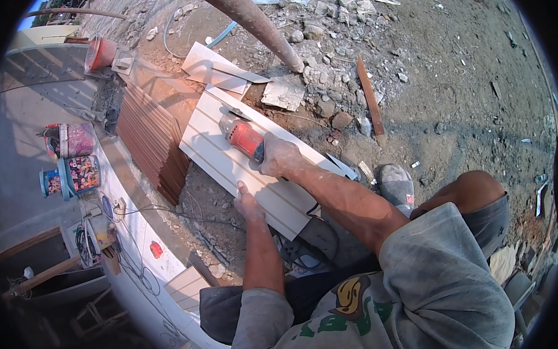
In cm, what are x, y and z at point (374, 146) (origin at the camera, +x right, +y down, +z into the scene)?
(28.6, -8.5, 52.8)

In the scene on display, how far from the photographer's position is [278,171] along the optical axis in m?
0.39

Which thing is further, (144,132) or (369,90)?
(144,132)

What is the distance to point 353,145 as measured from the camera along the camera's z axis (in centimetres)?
54.0

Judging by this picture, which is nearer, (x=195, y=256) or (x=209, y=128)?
(x=209, y=128)

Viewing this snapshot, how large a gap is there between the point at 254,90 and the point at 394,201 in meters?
0.55

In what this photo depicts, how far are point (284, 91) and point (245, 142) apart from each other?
0.22m

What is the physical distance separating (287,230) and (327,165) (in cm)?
21.5

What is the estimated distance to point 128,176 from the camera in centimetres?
94.9

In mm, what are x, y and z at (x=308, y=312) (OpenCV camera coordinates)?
(65, 294, 336)

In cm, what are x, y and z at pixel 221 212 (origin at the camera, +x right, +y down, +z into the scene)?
(-22.9, 15.1, 74.0)

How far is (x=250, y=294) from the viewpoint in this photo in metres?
0.32

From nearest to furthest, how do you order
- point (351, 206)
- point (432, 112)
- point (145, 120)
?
1. point (351, 206)
2. point (432, 112)
3. point (145, 120)

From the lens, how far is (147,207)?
2.928 feet

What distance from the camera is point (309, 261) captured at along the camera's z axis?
1.821ft

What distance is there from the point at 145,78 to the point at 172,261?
0.91 m

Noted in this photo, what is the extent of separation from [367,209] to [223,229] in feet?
2.09

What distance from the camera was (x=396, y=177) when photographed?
0.50 metres

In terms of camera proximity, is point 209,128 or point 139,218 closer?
point 209,128

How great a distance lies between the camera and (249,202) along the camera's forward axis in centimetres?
50.1

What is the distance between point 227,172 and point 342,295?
1.475ft

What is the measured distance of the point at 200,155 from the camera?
594 mm

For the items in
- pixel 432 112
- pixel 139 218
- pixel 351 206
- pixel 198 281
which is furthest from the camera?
pixel 139 218
